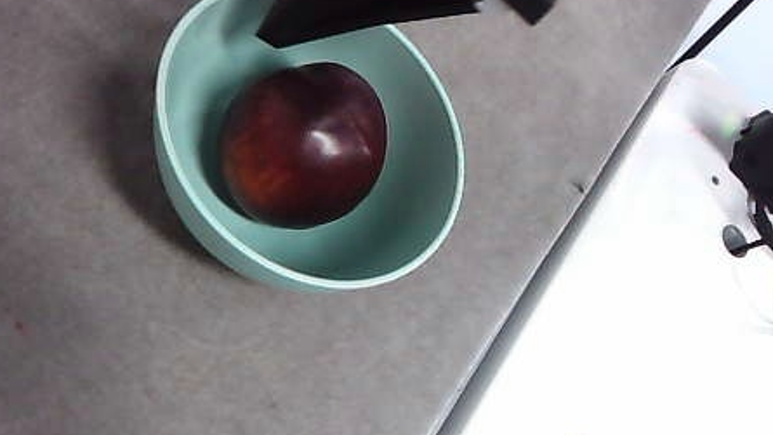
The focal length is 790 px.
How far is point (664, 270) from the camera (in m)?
0.418
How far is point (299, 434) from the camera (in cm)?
30.4
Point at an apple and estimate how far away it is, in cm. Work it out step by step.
Position in the image: (304, 131)
Endpoints: (221, 145), (386, 145)
Apparent size = 386 - 221 = 165 px
True size ≈ 6.1 cm
Depth = focal length × true size / apparent size = 790 × 6.1 / 165 = 29.2 cm
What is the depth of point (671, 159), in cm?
44.7
